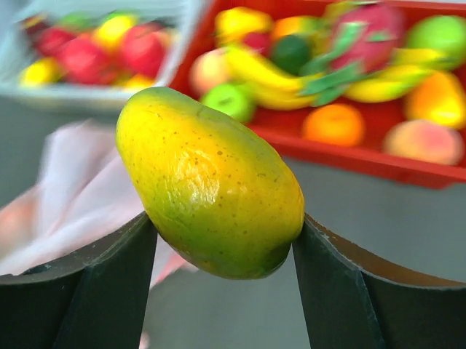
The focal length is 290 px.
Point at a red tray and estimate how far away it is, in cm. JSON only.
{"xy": [437, 171], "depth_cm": 32.0}
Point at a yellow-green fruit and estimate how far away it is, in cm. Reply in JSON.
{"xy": [211, 182], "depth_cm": 9.9}
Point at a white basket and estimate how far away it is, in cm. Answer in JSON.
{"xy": [87, 98], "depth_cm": 41.9}
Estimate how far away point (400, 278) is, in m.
0.066
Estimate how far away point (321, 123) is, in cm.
37.5
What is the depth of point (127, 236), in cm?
10.3
